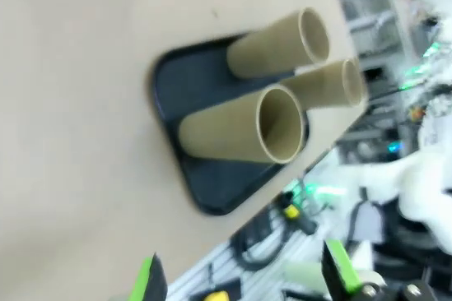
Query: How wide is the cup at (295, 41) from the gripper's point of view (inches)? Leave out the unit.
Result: 2.9
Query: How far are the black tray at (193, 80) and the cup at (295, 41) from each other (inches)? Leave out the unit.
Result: 6.3
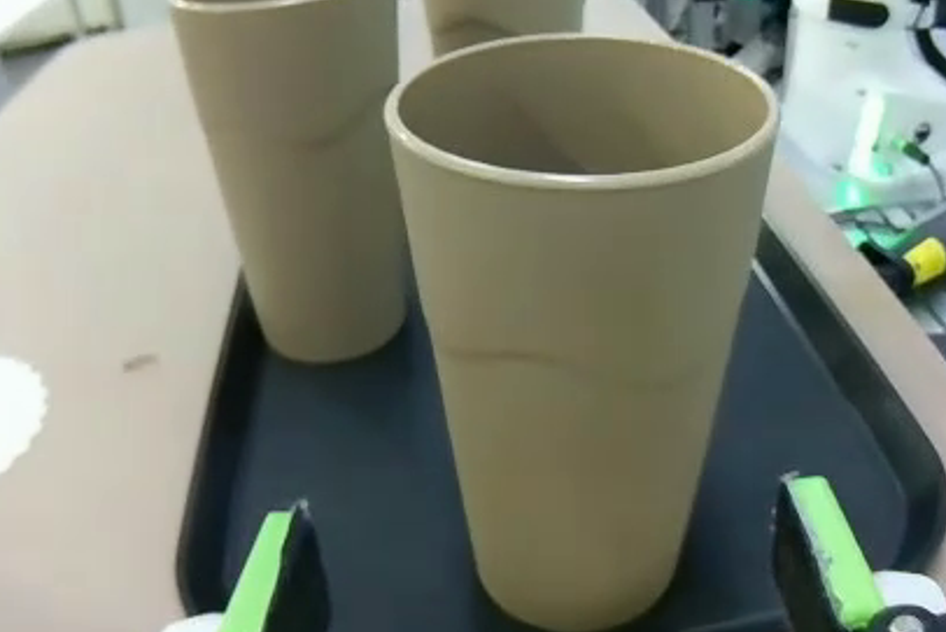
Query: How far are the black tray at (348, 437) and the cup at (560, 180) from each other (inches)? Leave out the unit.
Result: 7.9
